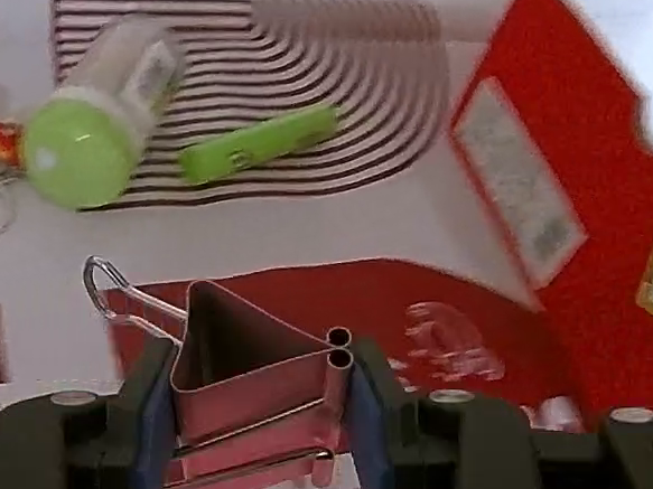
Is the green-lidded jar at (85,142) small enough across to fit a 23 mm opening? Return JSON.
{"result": false}

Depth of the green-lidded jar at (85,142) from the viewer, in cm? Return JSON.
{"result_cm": 30.9}

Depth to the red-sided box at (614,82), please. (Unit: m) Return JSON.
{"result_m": 0.318}

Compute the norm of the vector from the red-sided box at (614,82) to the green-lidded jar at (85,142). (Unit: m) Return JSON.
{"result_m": 0.210}

